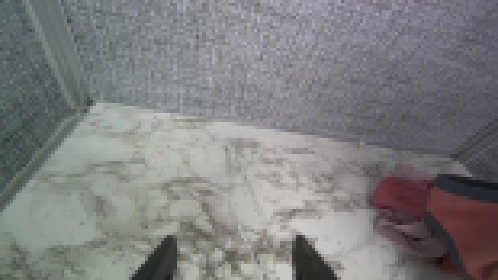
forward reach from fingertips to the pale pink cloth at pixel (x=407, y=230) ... 0.18 m
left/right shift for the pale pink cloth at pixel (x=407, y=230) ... Right by 0.33 m
